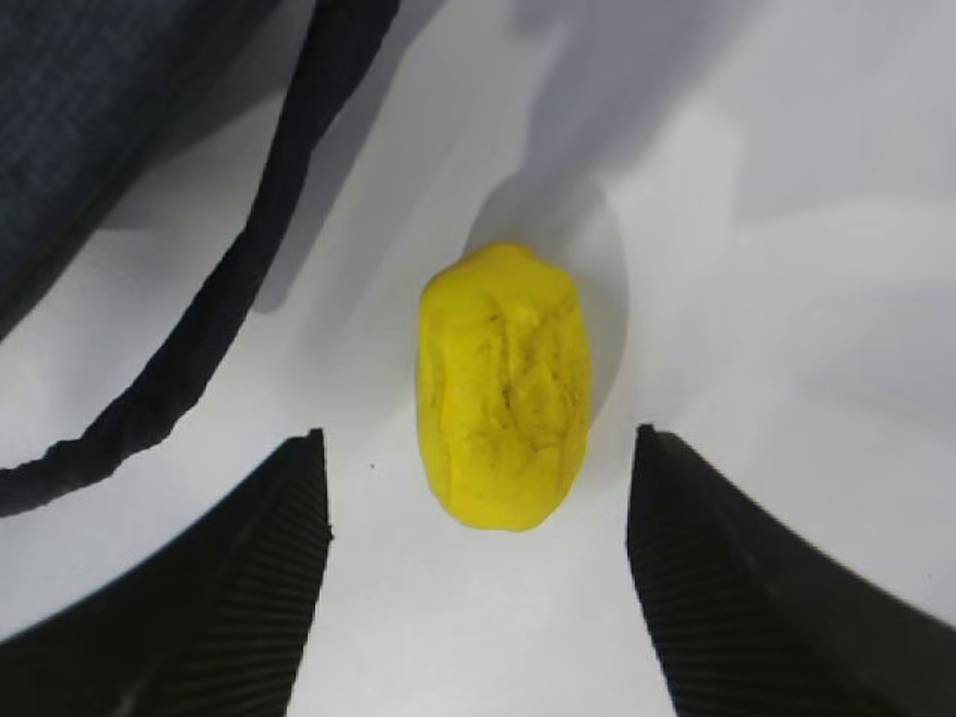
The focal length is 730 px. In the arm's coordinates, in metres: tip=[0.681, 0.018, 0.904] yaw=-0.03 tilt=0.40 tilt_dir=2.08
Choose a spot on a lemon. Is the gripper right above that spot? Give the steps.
Lemon: pixel (504, 389)
Where the gripper would land: (515, 422)
Error right in the picture ≈ -0.002 m
Error up in the picture ≈ 0.007 m
Picture right, in the arm's axes = (cos(yaw), sin(yaw)) = (cos(-0.03), sin(-0.03)) = (1.000, -0.030)
Picture up, in the arm's axes = (-sin(yaw), cos(yaw)) = (0.030, 1.000)
Move = error right × picture right + error up × picture up = -0.002 × (1.000, -0.030) + 0.007 × (0.030, 1.000) = (-0.002, 0.007) m
New position = tip + move = (0.681, 0.018) + (-0.002, 0.007) = (0.679, 0.025) m
Distance to move = √((-0.002)² + 0.007²) = 0.007 m
Lined up (within 0.02 m)? 0.007 < 0.02, so yes
